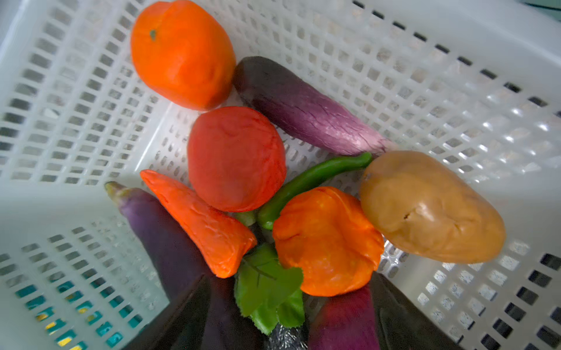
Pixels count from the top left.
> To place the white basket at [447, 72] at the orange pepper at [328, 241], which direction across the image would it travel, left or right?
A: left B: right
A: left
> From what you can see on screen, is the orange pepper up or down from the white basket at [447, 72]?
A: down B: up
A: down
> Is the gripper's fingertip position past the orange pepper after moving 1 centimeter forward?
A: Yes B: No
B: No
